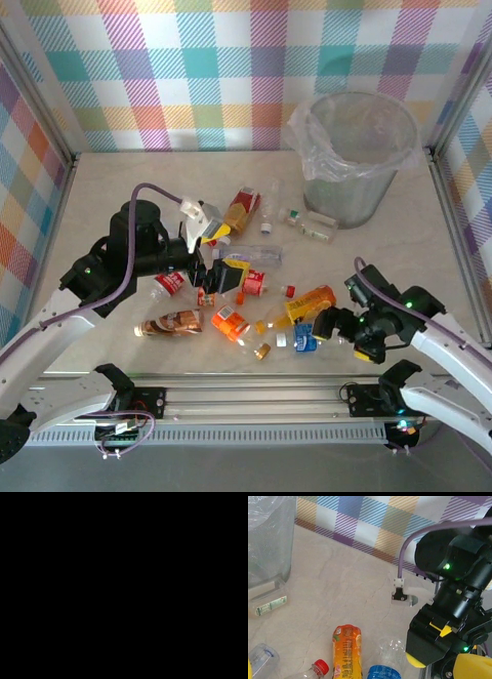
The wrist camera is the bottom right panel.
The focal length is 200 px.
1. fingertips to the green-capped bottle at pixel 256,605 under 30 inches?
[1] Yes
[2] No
1
